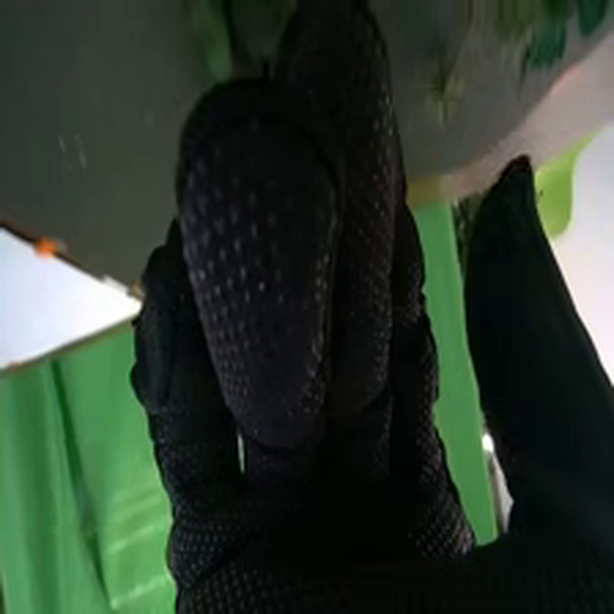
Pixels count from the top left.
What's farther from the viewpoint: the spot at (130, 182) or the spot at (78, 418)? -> the spot at (78, 418)
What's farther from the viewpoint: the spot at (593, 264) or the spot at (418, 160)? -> the spot at (593, 264)
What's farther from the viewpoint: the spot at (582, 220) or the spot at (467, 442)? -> the spot at (582, 220)
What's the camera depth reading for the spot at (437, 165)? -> 14.2 inches
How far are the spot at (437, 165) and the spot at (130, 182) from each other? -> 12.4 inches
